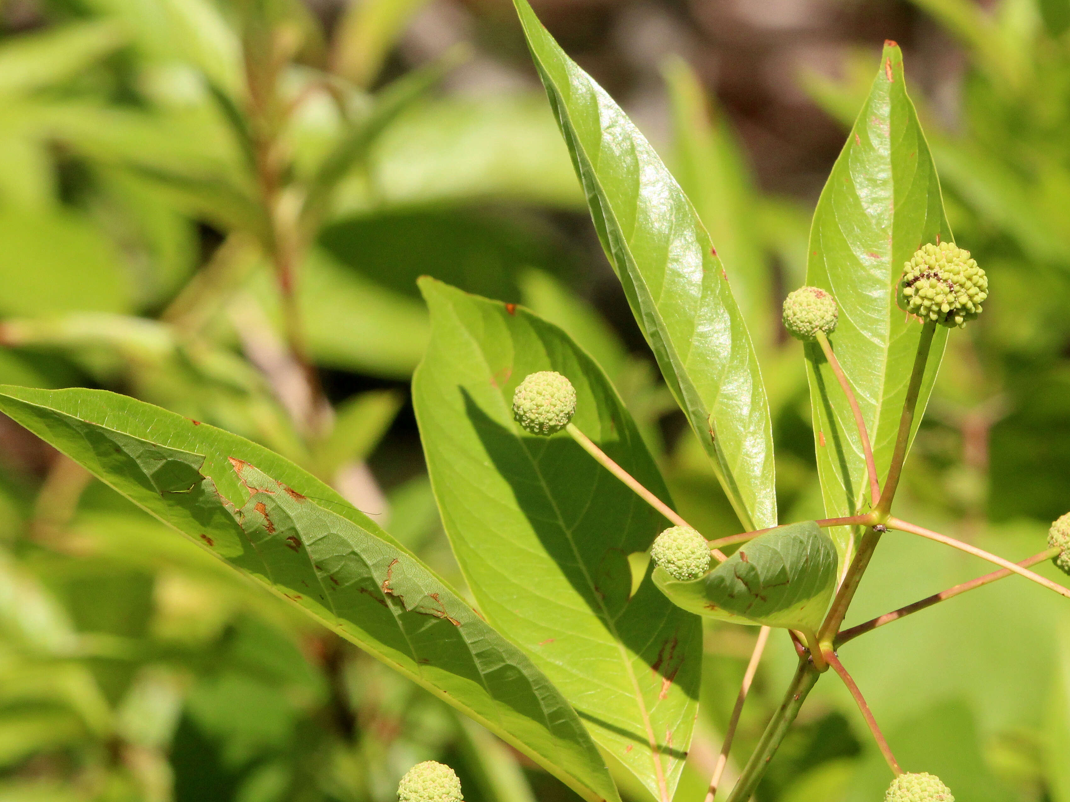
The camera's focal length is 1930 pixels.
Input: What distance is the immature flower ball at pixel x=942, y=285 from the camera at, in cm?
Output: 28.0
Input: How far off is the lance-shaped leaf at pixel x=867, y=281 from whoever took this picture, in cm?
Output: 31.5
Input: Give me the depth of the reddish stem at pixel x=938, y=598. Report lengths in cm.
Output: 28.3
Input: How much distance separates the camera from the green stem at pixel x=750, y=777, in cm?
Output: 28.8
Input: camera to the plant stalk at pixel x=1013, y=569 distance pls
Report lengths in cm.
Output: 28.7
